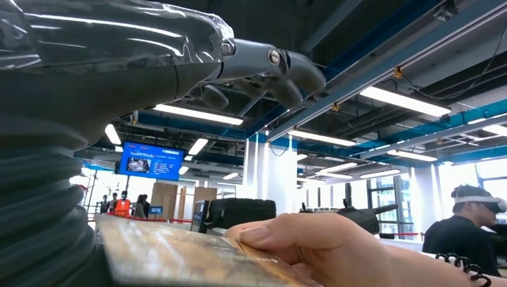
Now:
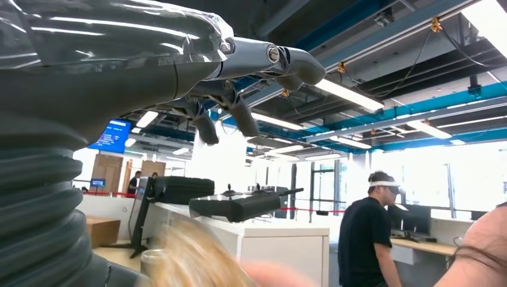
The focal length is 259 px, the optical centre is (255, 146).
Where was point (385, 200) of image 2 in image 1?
[482, 219]
